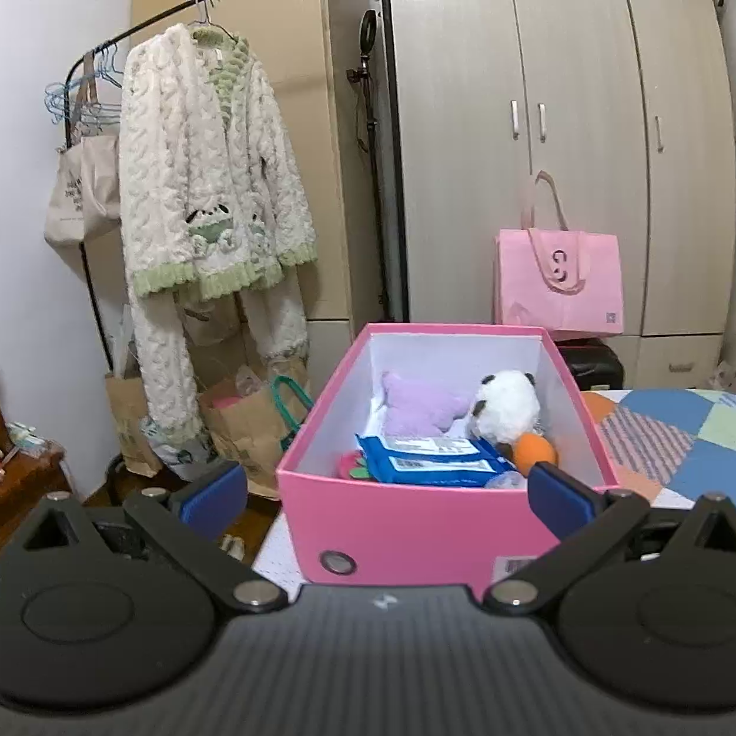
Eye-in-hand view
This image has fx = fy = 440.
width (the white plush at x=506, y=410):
71 mm.
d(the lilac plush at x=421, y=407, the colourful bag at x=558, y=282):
711 mm.
